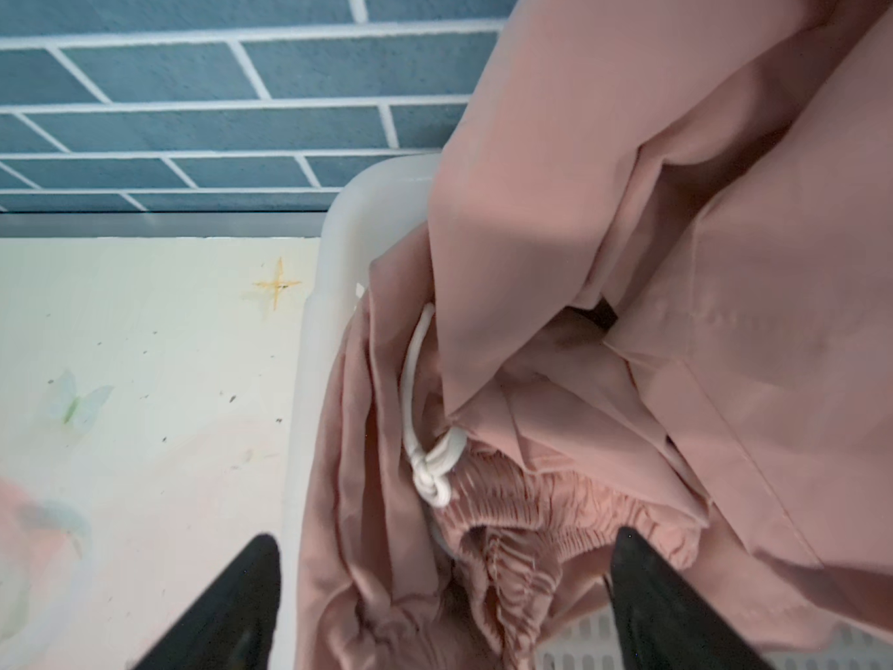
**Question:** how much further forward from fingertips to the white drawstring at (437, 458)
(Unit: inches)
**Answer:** Looks like 2.1in.

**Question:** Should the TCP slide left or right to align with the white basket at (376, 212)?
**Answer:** My answer: left.

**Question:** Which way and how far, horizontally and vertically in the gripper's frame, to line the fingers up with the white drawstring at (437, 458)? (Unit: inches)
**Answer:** You'd move 0.1in to the right and 1.1in down.

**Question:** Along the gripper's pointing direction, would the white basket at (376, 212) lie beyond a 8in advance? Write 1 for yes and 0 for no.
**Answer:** 0

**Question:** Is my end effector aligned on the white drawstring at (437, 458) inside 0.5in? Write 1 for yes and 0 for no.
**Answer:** 0

